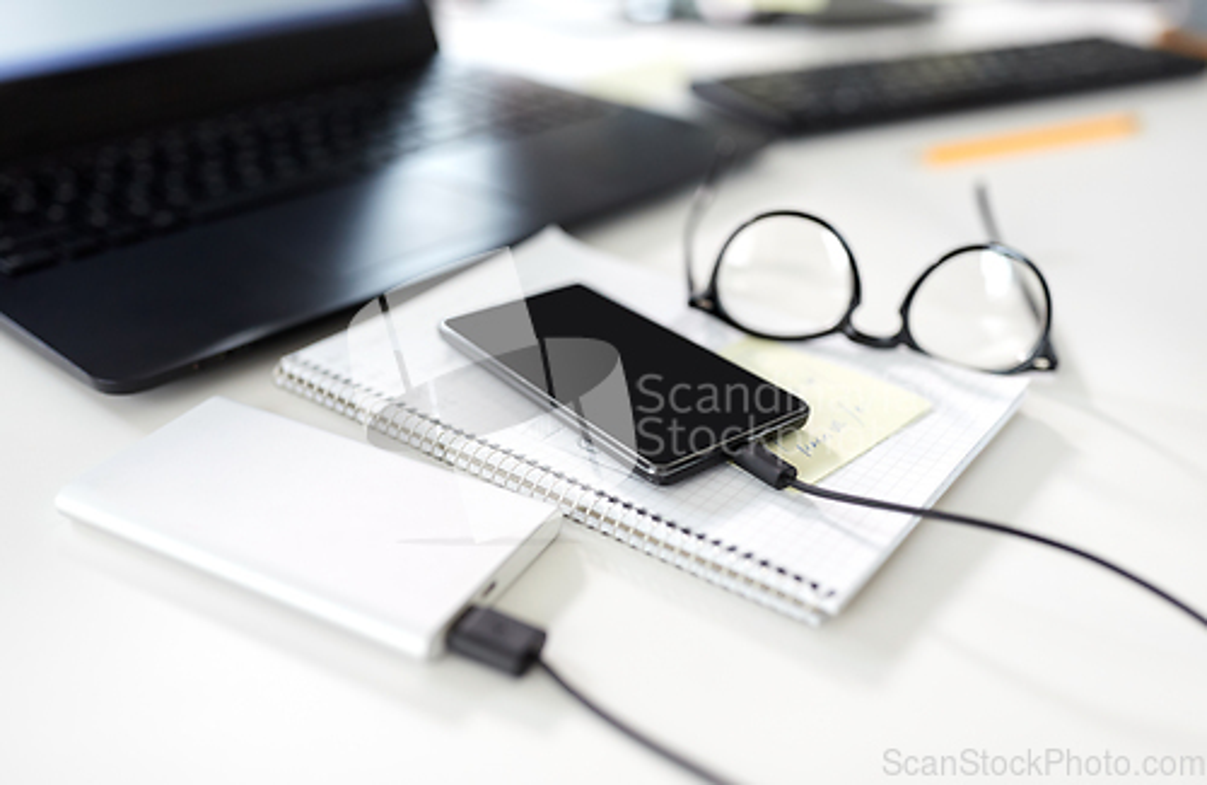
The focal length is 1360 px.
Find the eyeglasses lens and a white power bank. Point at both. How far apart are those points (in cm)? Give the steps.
Eyeglasses lens: at (785, 278), depth ≈ 51.2 cm
White power bank: at (317, 520), depth ≈ 38.3 cm
Gap in the image plane ≈ 16.8 cm
Depth gap = 51.2 − 38.3 = 12.9 cm
Total distance = √(gap in the image plane² + depth gap²) = √(16.8² + 12.9²) = 21.2 cm
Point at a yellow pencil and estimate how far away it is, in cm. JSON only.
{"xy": [1034, 141], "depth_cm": 70.7}
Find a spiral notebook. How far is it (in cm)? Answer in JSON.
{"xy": [624, 506], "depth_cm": 39.4}
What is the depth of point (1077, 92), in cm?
77.6
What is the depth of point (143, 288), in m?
0.47
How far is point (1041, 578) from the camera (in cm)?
39.2
